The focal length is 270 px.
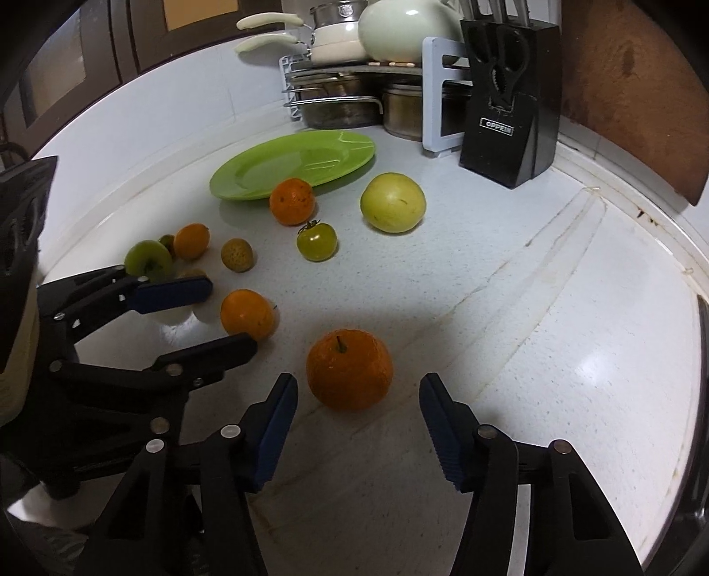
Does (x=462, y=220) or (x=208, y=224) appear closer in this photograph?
(x=462, y=220)

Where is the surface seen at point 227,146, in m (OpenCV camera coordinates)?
(-0.286, -0.344, 0.471)

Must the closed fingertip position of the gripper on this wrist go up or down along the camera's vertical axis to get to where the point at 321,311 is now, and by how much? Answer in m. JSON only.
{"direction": "up", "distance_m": 0.032}

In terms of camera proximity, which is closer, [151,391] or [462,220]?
[151,391]

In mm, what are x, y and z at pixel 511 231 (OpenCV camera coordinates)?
(140, -67, 217)

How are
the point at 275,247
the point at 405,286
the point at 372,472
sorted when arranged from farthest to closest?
the point at 275,247 → the point at 405,286 → the point at 372,472

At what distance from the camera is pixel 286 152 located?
0.362m

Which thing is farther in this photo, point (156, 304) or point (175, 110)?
point (175, 110)

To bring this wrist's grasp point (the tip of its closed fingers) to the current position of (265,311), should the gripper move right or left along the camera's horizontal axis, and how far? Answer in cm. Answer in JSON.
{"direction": "left", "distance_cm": 5.6}

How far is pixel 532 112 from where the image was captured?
0.191 metres

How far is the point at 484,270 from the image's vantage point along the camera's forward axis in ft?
0.619

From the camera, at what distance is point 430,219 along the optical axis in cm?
23.1

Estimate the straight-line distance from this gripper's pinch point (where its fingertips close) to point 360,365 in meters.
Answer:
0.018

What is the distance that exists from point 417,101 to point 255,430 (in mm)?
426

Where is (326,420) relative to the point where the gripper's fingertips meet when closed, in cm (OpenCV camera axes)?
(-1.8, 2.4, 0.3)

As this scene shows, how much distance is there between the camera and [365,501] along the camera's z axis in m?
0.105

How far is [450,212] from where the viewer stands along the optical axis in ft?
0.780

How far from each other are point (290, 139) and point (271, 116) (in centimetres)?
21.5

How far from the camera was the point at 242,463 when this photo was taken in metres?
0.062

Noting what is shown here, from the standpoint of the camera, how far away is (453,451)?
0.237ft

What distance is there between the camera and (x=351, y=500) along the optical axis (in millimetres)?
106

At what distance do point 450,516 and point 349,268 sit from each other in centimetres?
17.2

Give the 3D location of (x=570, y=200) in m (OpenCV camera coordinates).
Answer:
(0.275, -0.136, 0.257)

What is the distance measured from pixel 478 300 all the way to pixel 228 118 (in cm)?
60.8

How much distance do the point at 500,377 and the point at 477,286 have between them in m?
0.070

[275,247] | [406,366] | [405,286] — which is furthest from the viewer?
[275,247]

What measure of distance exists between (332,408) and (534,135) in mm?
334
